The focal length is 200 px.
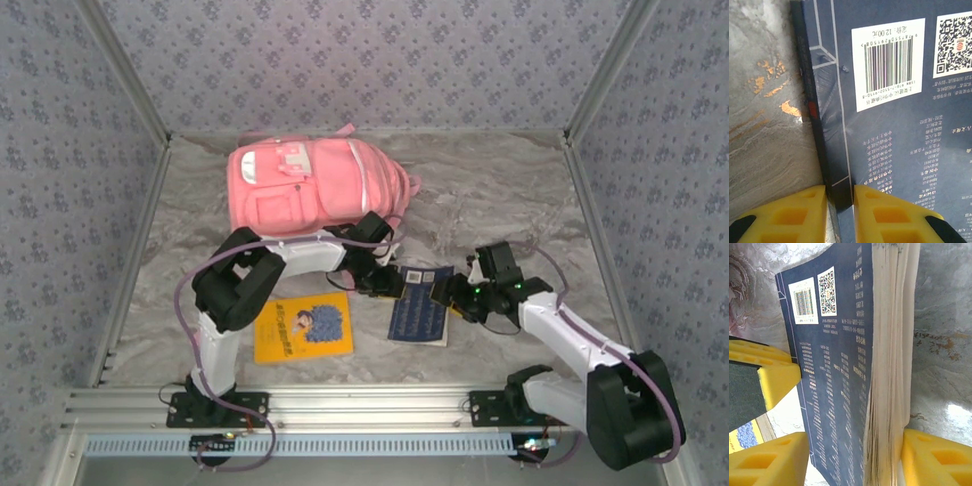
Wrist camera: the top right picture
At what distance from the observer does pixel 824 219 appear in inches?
3.16

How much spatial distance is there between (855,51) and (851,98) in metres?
0.016

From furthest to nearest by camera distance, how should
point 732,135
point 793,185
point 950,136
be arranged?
1. point 950,136
2. point 793,185
3. point 732,135

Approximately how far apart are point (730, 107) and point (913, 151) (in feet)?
0.266

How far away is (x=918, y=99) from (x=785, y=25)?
0.200ft

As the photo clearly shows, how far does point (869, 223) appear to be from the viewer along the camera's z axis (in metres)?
0.061

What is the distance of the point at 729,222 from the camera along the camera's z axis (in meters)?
0.067

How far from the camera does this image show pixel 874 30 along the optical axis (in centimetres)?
6.8

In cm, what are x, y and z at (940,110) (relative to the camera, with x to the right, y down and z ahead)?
(4.2, -0.5, 9.6)

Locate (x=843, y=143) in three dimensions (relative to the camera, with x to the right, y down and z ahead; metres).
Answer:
(-0.003, 0.008, 0.078)

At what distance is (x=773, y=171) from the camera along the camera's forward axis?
0.235 feet

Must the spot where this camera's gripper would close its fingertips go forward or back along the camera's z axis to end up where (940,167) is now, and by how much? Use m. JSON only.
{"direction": "forward", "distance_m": 0.018}

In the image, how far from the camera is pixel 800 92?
0.227ft

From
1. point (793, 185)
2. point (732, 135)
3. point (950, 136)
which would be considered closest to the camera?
point (732, 135)

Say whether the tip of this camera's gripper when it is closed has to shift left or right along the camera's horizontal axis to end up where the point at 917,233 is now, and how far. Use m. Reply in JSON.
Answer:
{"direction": "right", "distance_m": 0.024}

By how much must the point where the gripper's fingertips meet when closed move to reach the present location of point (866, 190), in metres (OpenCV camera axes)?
(0.011, -0.007, -0.010)

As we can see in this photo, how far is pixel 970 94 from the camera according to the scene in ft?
0.324

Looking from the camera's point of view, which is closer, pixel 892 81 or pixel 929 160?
pixel 892 81

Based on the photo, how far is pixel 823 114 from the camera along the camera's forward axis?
0.069m

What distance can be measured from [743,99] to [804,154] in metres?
0.032

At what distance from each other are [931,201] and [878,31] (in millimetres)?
100

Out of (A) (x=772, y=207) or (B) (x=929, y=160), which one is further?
(B) (x=929, y=160)

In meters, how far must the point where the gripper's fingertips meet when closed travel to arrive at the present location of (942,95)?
0.066

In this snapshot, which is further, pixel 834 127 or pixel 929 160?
pixel 929 160

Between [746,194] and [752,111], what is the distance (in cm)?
3.0

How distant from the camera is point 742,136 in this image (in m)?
0.061

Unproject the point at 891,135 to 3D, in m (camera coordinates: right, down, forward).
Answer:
(0.018, 0.006, 0.089)
